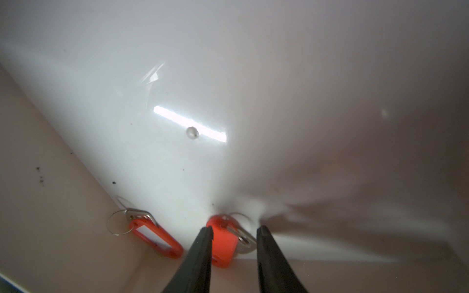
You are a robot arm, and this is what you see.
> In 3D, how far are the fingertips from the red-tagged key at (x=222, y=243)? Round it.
1 cm
